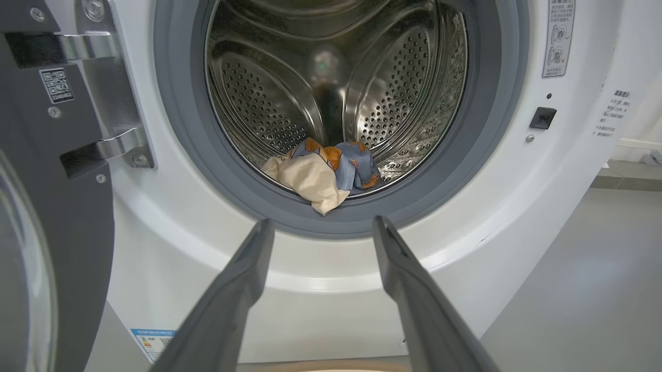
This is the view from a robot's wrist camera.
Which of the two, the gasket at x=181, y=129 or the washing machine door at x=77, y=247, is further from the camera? the gasket
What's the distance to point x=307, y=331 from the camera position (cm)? about 37.2 cm
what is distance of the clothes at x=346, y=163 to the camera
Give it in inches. about 14.3 in
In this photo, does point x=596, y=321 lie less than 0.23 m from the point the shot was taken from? nope
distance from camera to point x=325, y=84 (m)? about 0.524 m
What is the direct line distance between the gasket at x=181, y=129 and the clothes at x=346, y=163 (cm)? about 21.0 cm
